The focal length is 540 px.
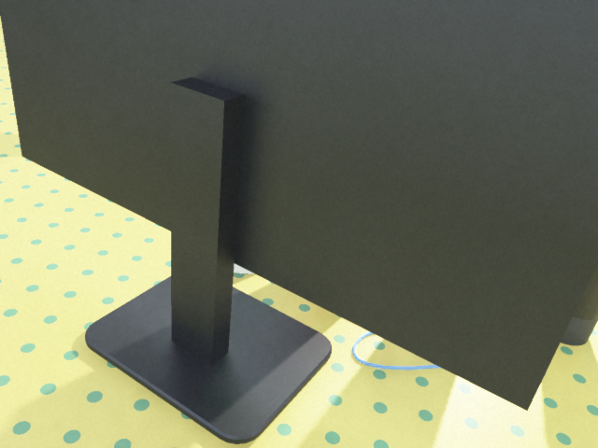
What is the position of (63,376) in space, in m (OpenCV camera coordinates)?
(-0.224, 0.145, 0.516)

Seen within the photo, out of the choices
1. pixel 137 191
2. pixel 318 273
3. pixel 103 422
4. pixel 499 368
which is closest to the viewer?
pixel 499 368

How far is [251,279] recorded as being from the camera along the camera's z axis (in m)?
0.68

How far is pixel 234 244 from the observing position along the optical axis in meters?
0.49

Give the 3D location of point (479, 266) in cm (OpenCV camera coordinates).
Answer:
(12.2, 2.9, 36.5)

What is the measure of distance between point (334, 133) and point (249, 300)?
0.977ft

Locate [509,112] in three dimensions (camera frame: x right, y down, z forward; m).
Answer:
(0.123, -0.065, 0.318)

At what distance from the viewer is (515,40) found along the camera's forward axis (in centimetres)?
30.2

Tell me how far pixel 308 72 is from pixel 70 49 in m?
0.27

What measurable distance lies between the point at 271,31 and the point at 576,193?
228 millimetres

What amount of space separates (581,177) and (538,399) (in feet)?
1.11

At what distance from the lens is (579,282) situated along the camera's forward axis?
33.2 cm

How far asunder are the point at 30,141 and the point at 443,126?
48.2 centimetres

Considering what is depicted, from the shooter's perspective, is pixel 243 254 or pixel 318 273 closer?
pixel 318 273

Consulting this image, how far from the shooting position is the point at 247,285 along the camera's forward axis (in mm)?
671

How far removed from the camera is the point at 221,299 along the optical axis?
0.50 metres

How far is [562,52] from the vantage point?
29.2 centimetres

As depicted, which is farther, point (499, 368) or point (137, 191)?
point (137, 191)

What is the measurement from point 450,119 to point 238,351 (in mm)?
333

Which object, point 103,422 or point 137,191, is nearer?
point 103,422

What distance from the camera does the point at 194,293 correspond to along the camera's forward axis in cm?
50.7

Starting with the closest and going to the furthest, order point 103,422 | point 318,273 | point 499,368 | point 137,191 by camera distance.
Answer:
point 499,368 → point 318,273 → point 103,422 → point 137,191

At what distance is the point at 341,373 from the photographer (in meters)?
0.56
